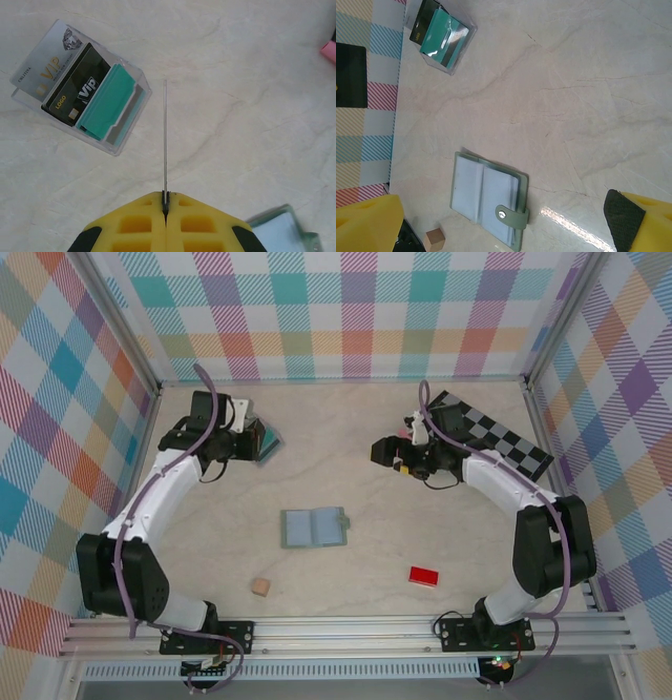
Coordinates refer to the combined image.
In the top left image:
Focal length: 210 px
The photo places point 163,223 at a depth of 6.5 cm.
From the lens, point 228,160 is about 29.4 cm away.
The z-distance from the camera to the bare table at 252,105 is 32.2 cm.
